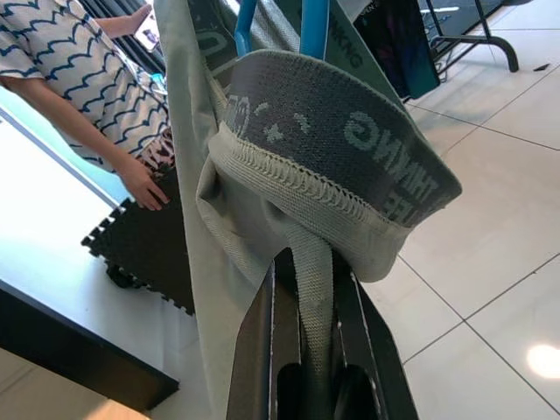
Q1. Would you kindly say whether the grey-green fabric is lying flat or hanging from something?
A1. The fabric is hanging bunched up from something blue.

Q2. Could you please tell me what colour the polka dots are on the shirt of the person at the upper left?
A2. It has dark wavy lines, not polka dots.

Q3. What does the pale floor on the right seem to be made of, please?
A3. It seems to be made of glossy tiles.

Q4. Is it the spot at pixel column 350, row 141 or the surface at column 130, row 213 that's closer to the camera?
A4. The spot at pixel column 350, row 141

